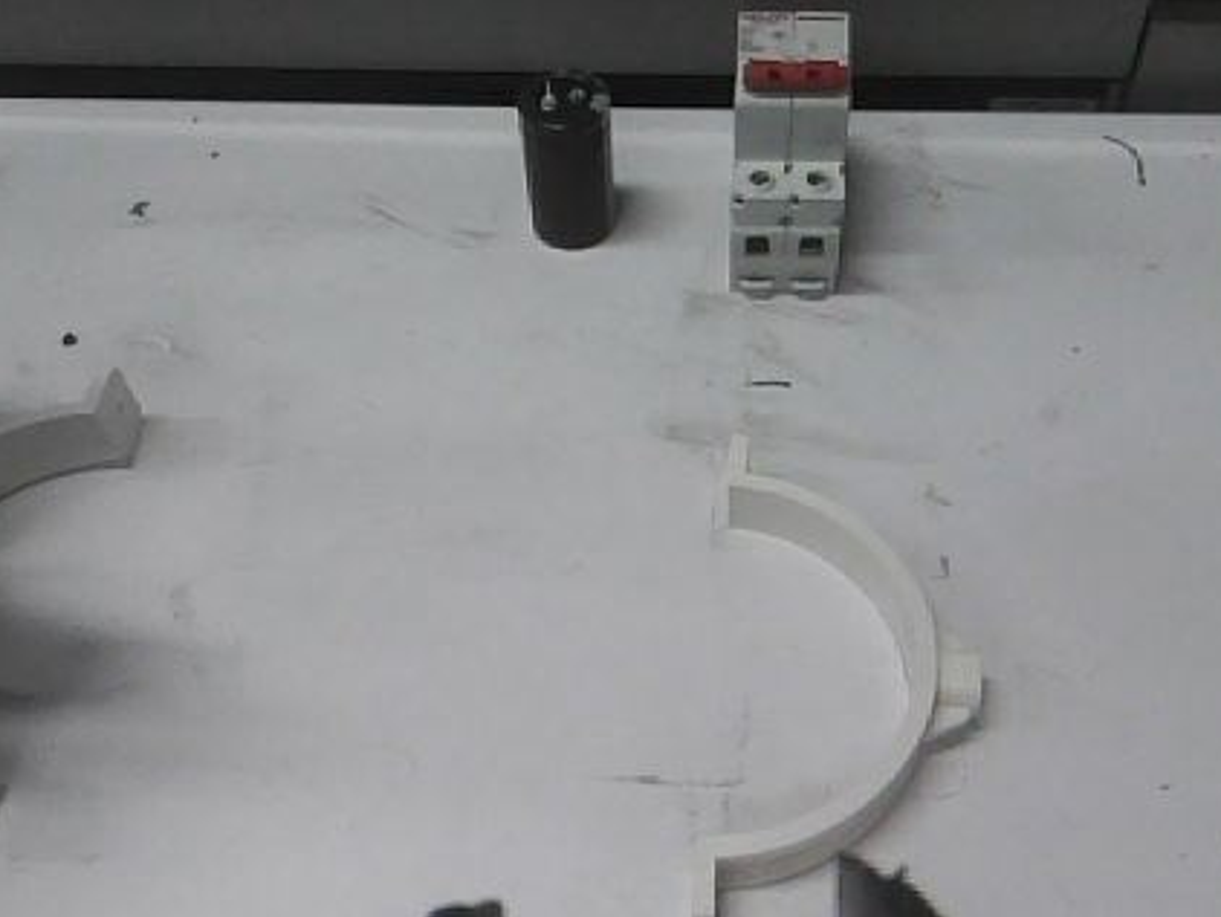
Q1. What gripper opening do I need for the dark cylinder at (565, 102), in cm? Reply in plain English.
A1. The dark cylinder at (565, 102) has a width of 2.7 centimeters.

